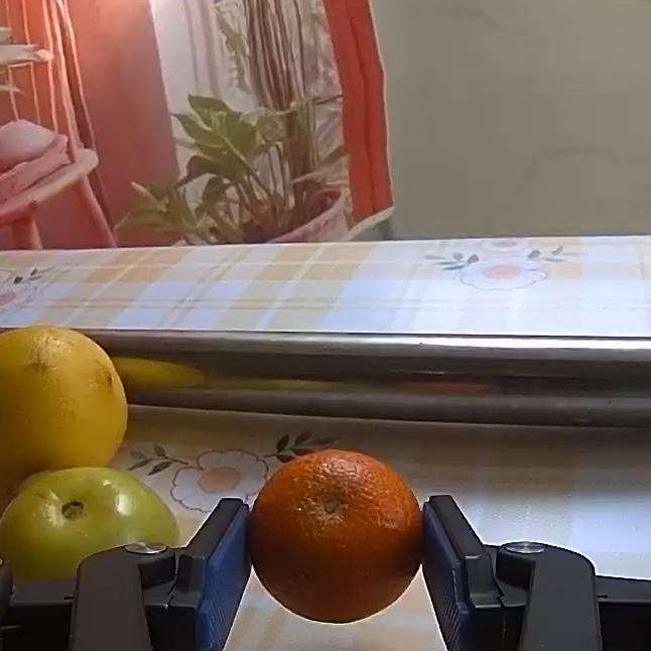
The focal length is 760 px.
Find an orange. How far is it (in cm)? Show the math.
Location: (334, 526)
Endpoints: (336, 449), (336, 622)
Size in the image = 622 - 449 = 173 px
Real size ≈ 3.3 cm
Depth = focal length × real size / size in the image = 760 × 3.3 / 173 = 14.5 cm
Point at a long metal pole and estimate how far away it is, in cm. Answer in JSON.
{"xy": [379, 377], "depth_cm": 23.3}
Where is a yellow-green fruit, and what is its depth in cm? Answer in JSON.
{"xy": [37, 399], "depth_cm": 21.2}
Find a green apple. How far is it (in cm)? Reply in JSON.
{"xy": [66, 517], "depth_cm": 16.4}
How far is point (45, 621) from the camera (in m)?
0.089
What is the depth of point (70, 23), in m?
0.771
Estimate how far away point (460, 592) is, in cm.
10.5
